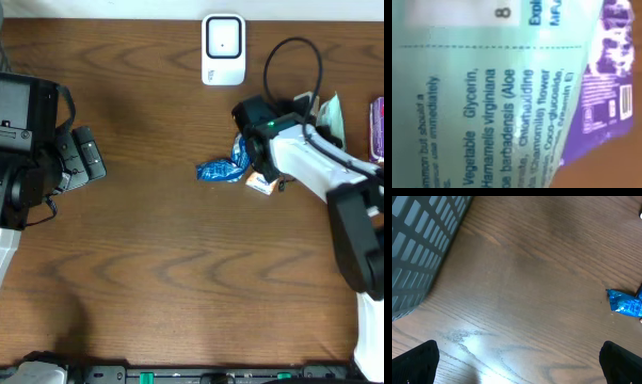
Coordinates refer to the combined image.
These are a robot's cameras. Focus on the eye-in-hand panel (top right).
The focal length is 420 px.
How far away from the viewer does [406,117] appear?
0.062 meters

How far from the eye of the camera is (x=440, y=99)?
0.202 ft

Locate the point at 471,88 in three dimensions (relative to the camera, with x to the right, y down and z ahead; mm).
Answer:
(-7, -1, 62)

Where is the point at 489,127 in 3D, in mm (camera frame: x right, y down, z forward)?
(-4, 5, 62)

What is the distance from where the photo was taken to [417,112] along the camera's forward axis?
0.062 m

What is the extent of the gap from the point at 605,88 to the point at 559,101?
148 millimetres

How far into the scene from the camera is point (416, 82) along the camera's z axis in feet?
0.202

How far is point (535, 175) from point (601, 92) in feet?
0.480

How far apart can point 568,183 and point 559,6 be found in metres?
0.263

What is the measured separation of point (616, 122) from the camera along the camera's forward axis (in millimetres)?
227

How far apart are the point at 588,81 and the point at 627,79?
1.90 inches

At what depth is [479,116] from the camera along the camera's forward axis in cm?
6.2

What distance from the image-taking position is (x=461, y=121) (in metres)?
0.062

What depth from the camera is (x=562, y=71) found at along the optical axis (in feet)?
0.213
